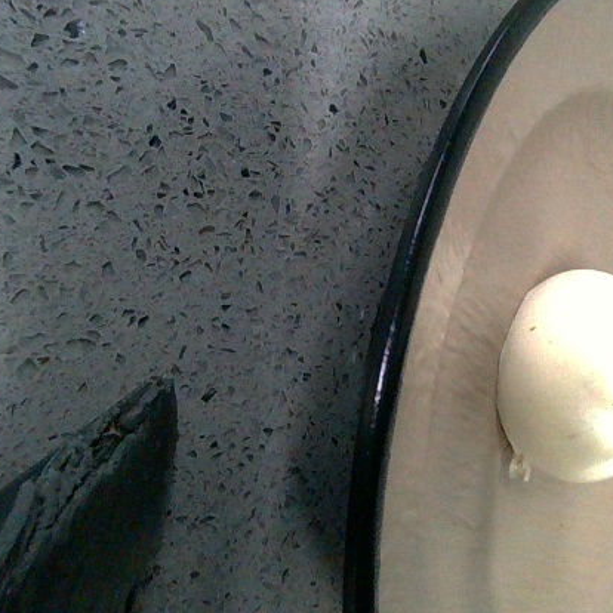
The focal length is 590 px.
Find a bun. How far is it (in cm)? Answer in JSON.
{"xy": [582, 378], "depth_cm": 14.1}
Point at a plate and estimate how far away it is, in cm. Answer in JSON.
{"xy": [462, 390], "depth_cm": 14.9}
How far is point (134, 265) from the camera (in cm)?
10.5
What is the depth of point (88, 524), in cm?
7.2
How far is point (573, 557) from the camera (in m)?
0.20
